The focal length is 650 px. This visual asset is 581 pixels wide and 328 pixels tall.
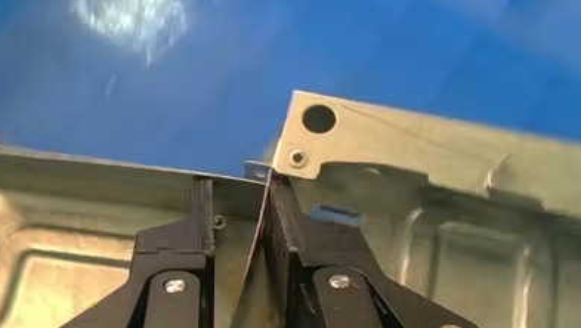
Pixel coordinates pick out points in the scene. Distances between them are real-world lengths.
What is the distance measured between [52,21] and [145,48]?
37 mm

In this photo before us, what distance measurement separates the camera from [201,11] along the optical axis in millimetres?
252

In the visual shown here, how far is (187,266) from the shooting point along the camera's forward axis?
11.6 cm

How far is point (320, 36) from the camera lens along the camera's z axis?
0.256m

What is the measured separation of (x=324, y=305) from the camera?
104 millimetres

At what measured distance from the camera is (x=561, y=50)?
26.6 centimetres

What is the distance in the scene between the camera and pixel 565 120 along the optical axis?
0.845 ft

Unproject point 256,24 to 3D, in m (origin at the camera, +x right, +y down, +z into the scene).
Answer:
(-0.014, -0.054, 0.253)

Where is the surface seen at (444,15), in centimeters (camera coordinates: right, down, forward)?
(6.1, -6.0, 27.6)

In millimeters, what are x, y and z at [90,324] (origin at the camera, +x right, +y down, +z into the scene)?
(-31, 25, 96)

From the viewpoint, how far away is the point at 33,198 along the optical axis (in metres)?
0.162

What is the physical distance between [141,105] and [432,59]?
0.115 m

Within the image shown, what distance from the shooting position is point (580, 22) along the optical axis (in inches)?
10.07

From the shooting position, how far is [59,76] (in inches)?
8.84

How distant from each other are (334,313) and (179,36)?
0.546ft

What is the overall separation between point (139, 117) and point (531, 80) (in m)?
0.153
